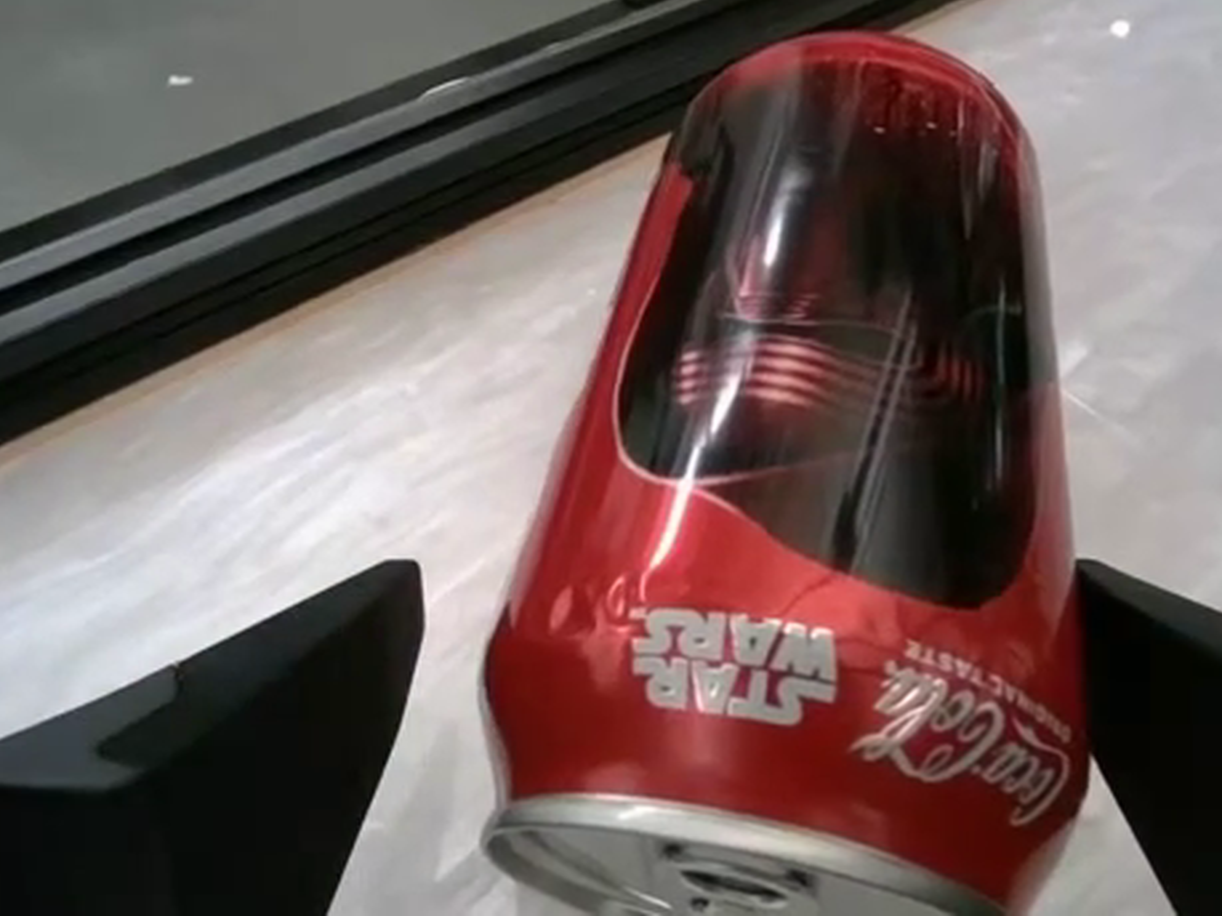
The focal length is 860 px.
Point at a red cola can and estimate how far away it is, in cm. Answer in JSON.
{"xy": [784, 659], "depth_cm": 7.4}
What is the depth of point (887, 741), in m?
0.072
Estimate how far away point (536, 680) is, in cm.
8.3
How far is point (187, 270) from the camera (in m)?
0.164
